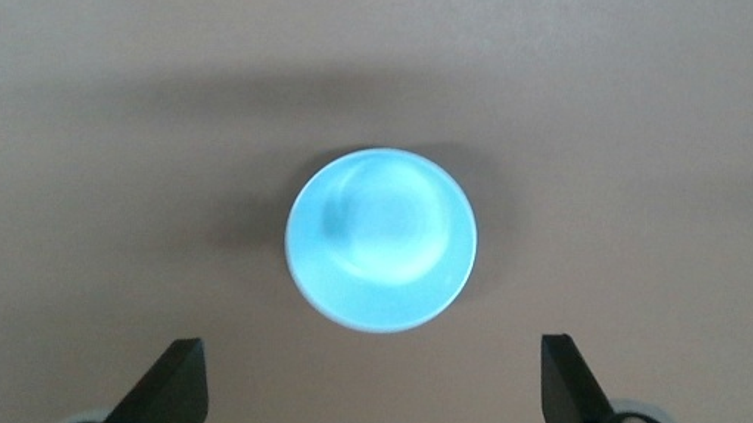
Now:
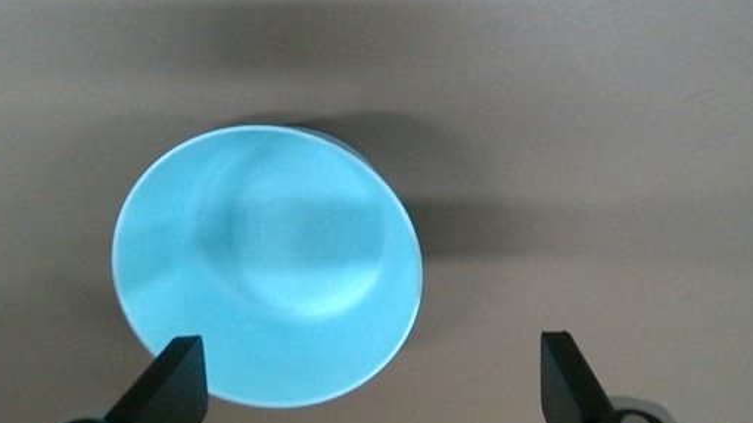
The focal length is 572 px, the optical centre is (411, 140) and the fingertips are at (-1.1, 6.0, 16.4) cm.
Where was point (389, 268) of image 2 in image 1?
[454, 242]
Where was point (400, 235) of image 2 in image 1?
[461, 221]
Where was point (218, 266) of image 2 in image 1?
[337, 246]
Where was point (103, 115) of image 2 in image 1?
[264, 149]
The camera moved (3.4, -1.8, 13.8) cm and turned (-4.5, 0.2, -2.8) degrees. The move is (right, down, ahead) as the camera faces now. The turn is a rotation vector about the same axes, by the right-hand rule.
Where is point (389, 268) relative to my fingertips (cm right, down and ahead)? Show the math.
In image 1: (454, 242)
Lens distortion: small
Without the rotation = (454, 242) rotated by (4.5, -0.2, 2.8) degrees = (448, 198)
Parallax in y = 198 - 268 = -70 px
Pixels from centre = 198 - 140 = 58 px
Depth = (focal length * move down - pixels from centre * move ahead) / parallax = (572 * (-1.8) - 58 * 13.8) / (-70) = (-1029.6 - 800.4) / (-70) = -1830 / (-70) = 26.1 cm
Right of the camera = (x - centre x) * depth / focal length = (389 - 411) * 26.1 / 572 = -1.0 cm
Down from the camera = (y - centre y) * depth / focal length = (268 - 140) * 26.1 / 572 = 5.8 cm
From the fingertips = (right, down, depth) - fingertips = (-1.0, 5.8, 26.1) - (-1.1, 6.0, 16.4) = (0.1, -0.2, 9.7) cm
Is that point where the fingertips would close? no
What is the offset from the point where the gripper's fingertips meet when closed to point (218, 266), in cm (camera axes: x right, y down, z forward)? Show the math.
In image 1: (337, 246)
Lens distortion: small
Without the rotation = (337, 246) rotated by (4.5, -0.2, 2.8) degrees = (332, 196)
Parallax in x = 332 - 218 = 114 px
Pixels from centre = 332 - 411 = -79 px
Depth = (focal length * move right - pixels from centre * move ahead) / parallax = (572 * 3.4 - (-79) * 13.8) / 114 = (1944.8 - (-1090.2)) / 114 = 3035 / 114 = 26.6 cm
Right of the camera = (x - centre x) * depth / focal length = (218 - 411) * 26.6 / 572 = -9.0 cm
Down from the camera = (y - centre y) * depth / focal length = (266 - 140) * 26.6 / 572 = 5.9 cm
From the fingertips = (right, down, depth) - fingertips = (-9.0, 5.9, 26.6) - (-1.1, 6.0, 16.4) = (-7.9, -0.1, 10.2) cm
Is that point where the fingertips would close? no
